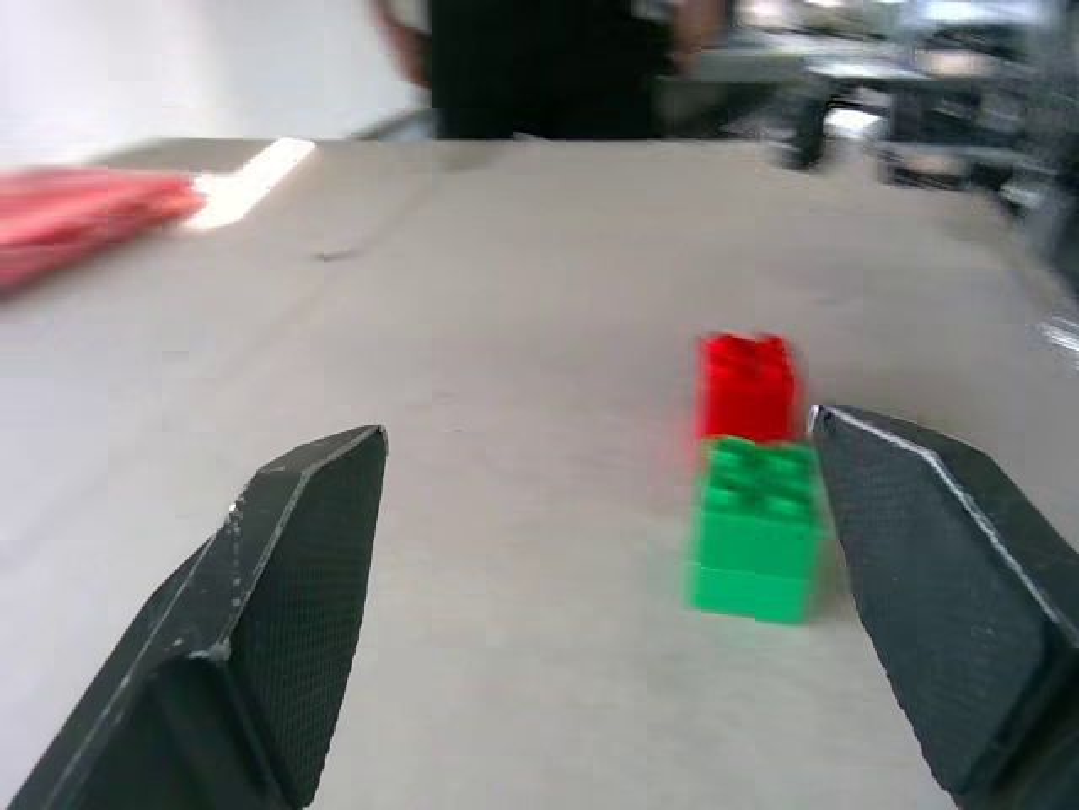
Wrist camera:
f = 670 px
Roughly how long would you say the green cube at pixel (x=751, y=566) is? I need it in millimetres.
48 millimetres
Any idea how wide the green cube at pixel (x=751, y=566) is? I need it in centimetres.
3 centimetres
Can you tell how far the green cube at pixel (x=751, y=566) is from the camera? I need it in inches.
7 inches
